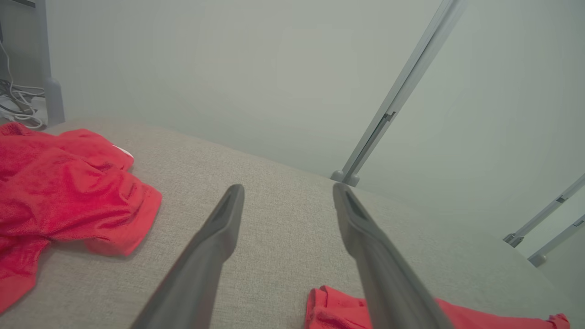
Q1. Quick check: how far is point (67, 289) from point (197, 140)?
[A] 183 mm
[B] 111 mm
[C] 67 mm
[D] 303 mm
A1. [D]

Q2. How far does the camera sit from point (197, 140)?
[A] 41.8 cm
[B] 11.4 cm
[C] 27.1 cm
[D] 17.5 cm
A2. [A]

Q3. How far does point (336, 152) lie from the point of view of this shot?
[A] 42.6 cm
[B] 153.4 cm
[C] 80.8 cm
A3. [C]

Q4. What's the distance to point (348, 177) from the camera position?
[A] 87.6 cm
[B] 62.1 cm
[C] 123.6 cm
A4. [A]

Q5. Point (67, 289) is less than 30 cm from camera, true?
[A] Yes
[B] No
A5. [A]

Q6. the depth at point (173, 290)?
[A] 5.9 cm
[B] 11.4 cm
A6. [A]

